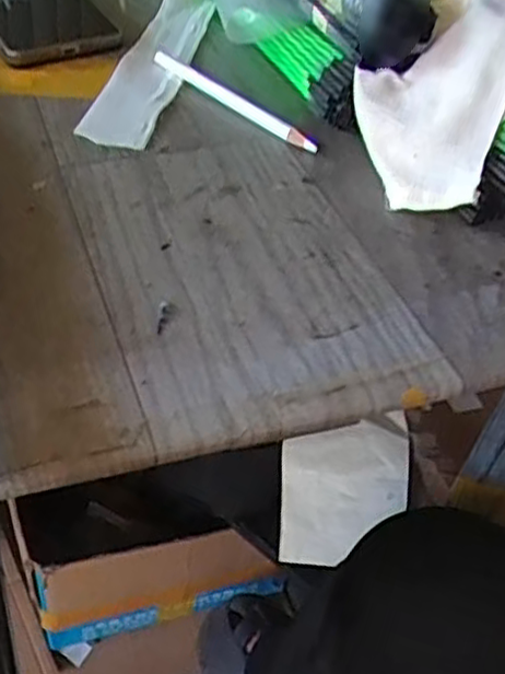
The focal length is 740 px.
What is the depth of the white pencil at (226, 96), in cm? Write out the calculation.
Opposite edges: (154, 55), (317, 151)
Actual size parallel to the image plane ≈ 10.5 cm
Size in the image = √((317 − 154)² + (151 − 55)²) = 189 px
Distance = focal length × actual size / size in the image = 740 × 10.5 / 189 = 41.1 cm
